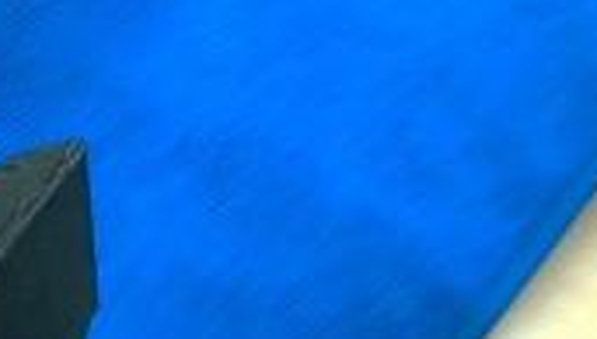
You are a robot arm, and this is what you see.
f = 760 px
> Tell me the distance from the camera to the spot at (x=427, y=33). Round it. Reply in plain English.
Roughly 0.18 m from the viewpoint.
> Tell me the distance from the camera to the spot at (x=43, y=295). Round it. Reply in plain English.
Roughly 0.08 m from the viewpoint.
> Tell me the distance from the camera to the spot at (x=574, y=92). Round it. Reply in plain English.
Roughly 0.17 m from the viewpoint.
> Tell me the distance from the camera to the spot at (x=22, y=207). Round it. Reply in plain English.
Roughly 0.08 m from the viewpoint.
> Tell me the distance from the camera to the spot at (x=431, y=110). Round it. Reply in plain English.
Roughly 0.17 m from the viewpoint.
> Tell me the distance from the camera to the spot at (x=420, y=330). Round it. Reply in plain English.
Roughly 0.15 m from the viewpoint.
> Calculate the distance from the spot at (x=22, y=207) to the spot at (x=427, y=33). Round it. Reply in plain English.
Roughly 0.12 m in a straight line.
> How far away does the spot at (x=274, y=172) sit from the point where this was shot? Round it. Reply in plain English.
It's about 0.17 m away.
